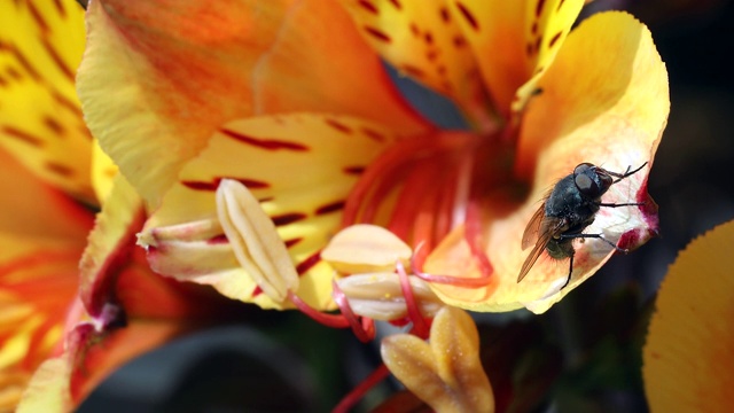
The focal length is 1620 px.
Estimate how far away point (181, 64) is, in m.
0.12
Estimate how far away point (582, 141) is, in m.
0.11
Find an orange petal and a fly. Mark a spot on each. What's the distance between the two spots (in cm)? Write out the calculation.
Orange petal: at (564, 139), depth ~ 11.2 cm
Fly: at (570, 215), depth ~ 10.2 cm
Gap in the image plane ~ 0.5 cm
Depth gap = 11.2 - 10.2 = 1.0 cm
Total distance = sqrt(gap in the image plane**2 + depth gap**2) = sqrt(0.5**2 + 1.0**2) = 1.1 cm
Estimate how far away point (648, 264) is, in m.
0.15
